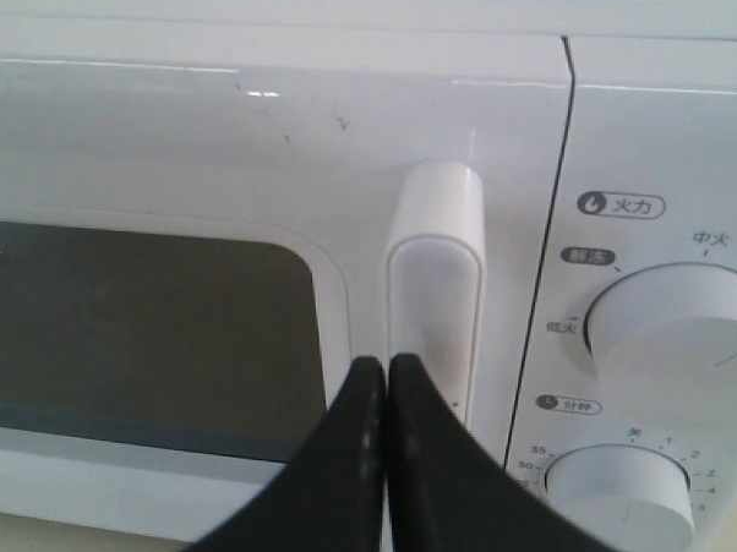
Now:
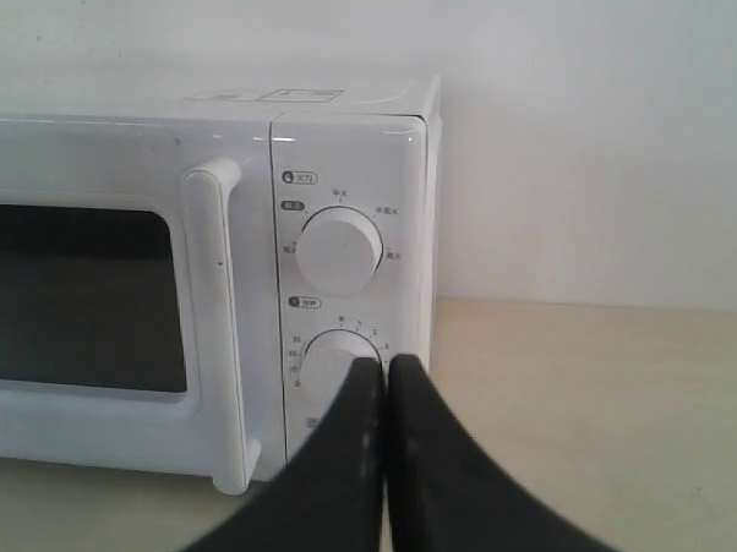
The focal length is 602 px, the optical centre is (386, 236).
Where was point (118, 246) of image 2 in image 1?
[220, 296]
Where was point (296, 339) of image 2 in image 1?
[538, 450]
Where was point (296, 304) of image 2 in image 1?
[552, 405]
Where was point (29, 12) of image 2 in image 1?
out of view
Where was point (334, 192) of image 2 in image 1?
[698, 237]
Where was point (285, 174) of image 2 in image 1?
[588, 197]
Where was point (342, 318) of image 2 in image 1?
[636, 432]
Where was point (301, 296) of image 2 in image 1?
[564, 397]
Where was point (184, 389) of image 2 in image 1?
hidden
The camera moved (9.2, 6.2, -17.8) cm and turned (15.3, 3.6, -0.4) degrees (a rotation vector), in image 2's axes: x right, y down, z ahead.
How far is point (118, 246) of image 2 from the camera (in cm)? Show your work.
In image 1: (220, 296)
Lens distortion: small
With the camera's turn undone = (220, 296) rotated by (-15.3, -3.6, 0.4) degrees = (165, 469)
Disparity in y = 469 - 246 = 223 px
Pixels from centre = 469 - 236 = 233 px
Depth = (focal length * move down - pixels from centre * move ahead) / disparity = (602 * 6.2 - 233 * (-17.8)) / 223 = (3732.4 - (-4147.4)) / 223 = 7879.8 / 223 = 35.3 cm
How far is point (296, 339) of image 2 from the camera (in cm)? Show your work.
In image 1: (538, 450)
Lens distortion: small
With the camera's turn undone = (538, 450) rotated by (-15.3, -3.6, 0.4) degrees = (515, 651)
Disparity in y = 651 - 339 = 312 px
Pixels from centre = 651 - 236 = 415 px
Depth = (focal length * move down - pixels from centre * move ahead) / disparity = (602 * 6.2 - 415 * (-17.8)) / 312 = (3732.4 - (-7387)) / 312 = 11119.4 / 312 = 35.6 cm
